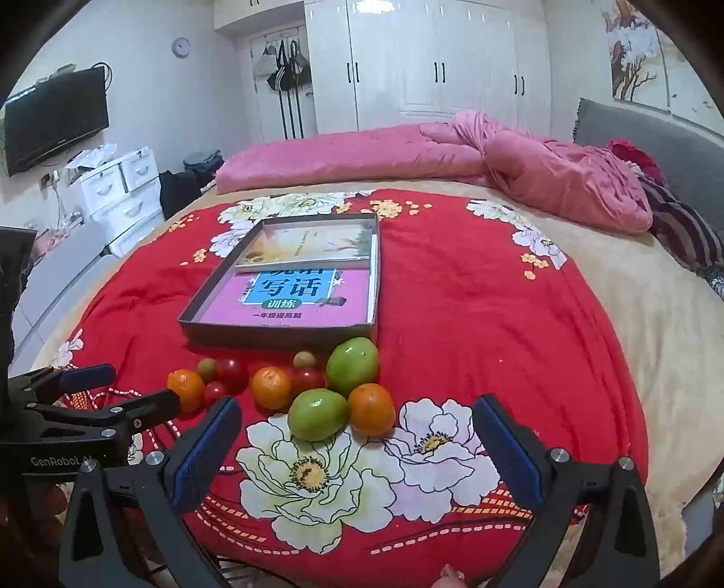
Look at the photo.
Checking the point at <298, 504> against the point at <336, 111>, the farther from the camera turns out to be the point at <336, 111>.
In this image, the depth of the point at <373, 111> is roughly 210.9cm.
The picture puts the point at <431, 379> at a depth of 23.6cm.
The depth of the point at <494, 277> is 34.0cm.
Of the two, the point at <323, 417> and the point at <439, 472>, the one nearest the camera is the point at <439, 472>.
